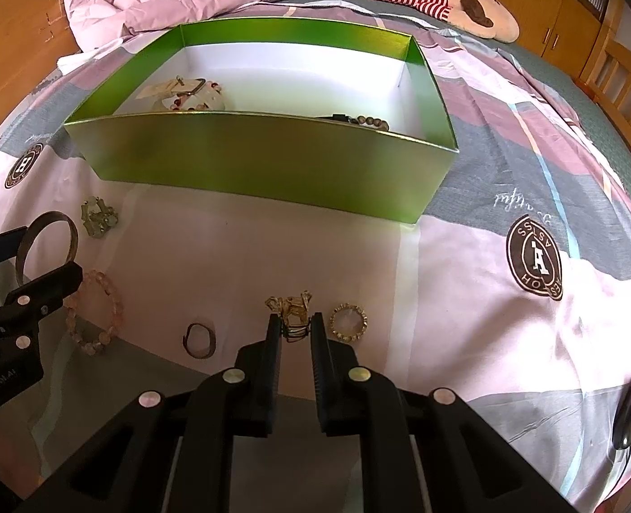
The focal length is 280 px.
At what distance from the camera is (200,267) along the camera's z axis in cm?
16.1

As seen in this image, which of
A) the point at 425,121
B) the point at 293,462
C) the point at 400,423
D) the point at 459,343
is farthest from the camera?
the point at 425,121

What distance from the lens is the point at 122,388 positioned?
0.400 feet

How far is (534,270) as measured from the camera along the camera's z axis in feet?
0.572

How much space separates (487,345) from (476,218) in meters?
0.100

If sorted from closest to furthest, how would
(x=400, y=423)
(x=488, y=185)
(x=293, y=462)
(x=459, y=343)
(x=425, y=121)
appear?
(x=400, y=423) → (x=293, y=462) → (x=459, y=343) → (x=425, y=121) → (x=488, y=185)

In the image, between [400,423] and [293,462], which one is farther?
[293,462]

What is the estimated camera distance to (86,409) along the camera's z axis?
10.9 centimetres

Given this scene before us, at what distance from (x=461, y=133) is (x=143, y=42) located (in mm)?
565

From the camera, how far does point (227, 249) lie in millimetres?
168

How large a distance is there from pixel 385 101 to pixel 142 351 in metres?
0.307

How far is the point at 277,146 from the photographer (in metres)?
0.141

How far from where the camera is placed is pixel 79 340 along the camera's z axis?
0.129m

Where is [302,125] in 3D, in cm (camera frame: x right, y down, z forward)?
(-0.6, -6.5, 12.6)

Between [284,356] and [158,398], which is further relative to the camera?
[284,356]

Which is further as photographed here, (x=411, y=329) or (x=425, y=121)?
(x=425, y=121)

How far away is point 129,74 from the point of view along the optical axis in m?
0.176

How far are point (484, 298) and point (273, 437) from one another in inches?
6.23

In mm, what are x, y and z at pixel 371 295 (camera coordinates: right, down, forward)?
(33, 23, 162)

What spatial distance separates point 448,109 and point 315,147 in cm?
23.1

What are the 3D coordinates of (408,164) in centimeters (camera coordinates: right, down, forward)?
(5.0, -4.9, 13.7)

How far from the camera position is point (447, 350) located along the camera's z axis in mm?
149

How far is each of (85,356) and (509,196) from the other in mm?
363
